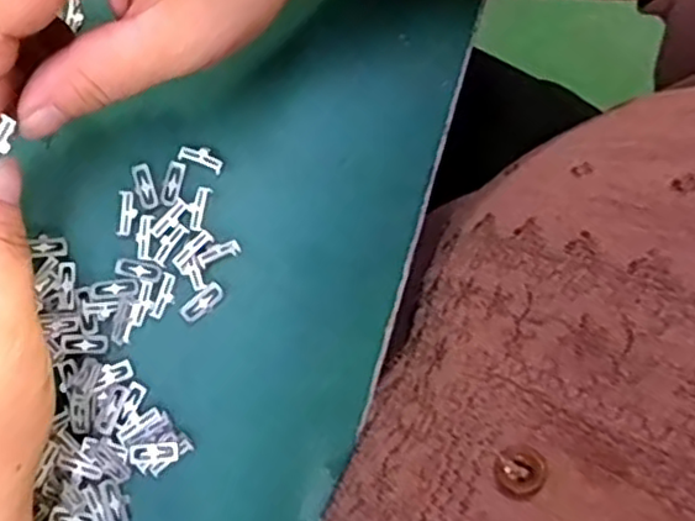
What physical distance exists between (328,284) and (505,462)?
0.084m

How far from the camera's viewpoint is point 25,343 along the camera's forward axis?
0.636ft

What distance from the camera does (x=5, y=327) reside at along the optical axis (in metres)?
0.190

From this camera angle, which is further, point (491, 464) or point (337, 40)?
point (337, 40)

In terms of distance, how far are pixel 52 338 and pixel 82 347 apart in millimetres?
11

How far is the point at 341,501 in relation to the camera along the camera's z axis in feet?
0.841

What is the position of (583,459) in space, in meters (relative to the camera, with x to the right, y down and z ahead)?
(0.058, 0.050, 0.220)

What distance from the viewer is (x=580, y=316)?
232 millimetres

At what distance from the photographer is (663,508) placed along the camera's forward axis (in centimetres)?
20.4

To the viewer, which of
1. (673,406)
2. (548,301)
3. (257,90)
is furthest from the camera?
(257,90)

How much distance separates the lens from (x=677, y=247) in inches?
8.82

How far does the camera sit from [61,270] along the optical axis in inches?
10.09

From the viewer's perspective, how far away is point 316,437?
0.271m

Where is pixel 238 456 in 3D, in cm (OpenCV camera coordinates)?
(-3.9, 6.6, 26.5)

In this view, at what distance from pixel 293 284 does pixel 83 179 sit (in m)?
0.086

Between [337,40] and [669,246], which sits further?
[337,40]

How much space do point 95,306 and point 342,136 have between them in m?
0.111

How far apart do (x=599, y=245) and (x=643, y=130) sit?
0.044 m

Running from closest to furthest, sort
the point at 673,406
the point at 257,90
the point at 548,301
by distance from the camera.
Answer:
the point at 673,406 < the point at 548,301 < the point at 257,90

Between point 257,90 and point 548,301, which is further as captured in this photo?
point 257,90

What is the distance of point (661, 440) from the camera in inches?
8.25

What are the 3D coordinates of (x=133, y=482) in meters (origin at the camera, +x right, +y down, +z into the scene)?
(-0.074, 0.075, 0.260)

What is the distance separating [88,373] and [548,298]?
0.148m
